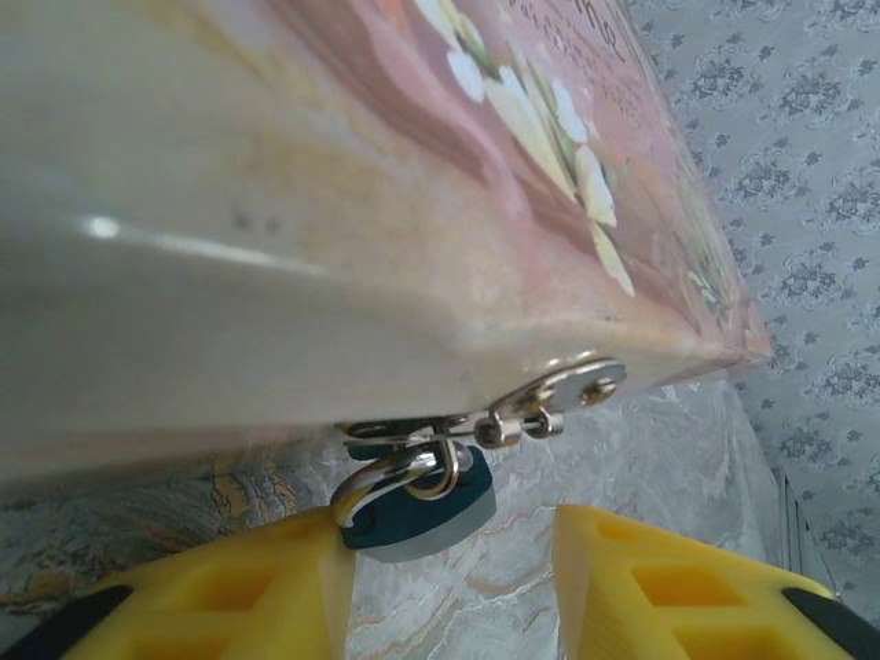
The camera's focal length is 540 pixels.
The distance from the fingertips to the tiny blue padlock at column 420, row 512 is 0.6 in.
